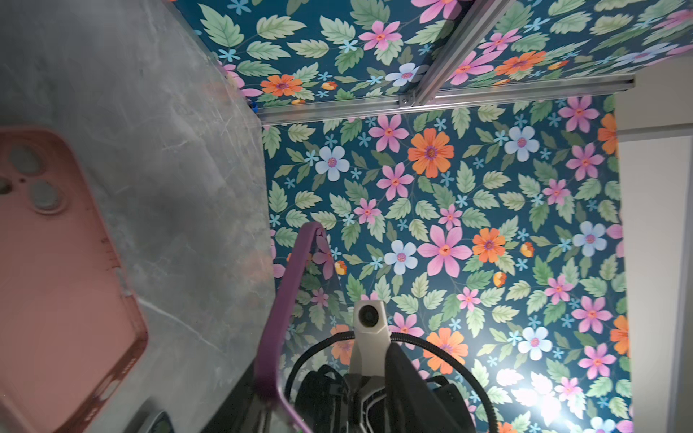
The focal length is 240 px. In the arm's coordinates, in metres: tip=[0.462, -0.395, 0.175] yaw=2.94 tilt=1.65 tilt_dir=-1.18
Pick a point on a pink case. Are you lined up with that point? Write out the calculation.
Pink case: pixel (73, 328)
Where the gripper would land if lowered straight down: left of the image
Gap right in the image ≈ -0.018 m, ignoring height (the point only appears right of the landing spot because of the viewpoint)
Gap up in the image ≈ 0.049 m
Image right, in the arm's axes = (cos(yaw), sin(yaw)) = (cos(2.94), sin(2.94)) = (-0.980, 0.200)
Image up, in the arm's axes = (-sin(yaw), cos(yaw)) = (-0.200, -0.980)
Move = gap right × image right + gap up × image up = -0.018 × (-0.980, 0.200) + 0.049 × (-0.200, -0.980) = (0.008, -0.052) m
Goal = tip + move = (0.462, -0.395) + (0.008, -0.052) = (0.470, -0.447) m
Distance to move = √(0.008² + (-0.052)²) = 0.053 m
Lined up (within 0.02 m)? 0.053 ≥ 0.02, so no
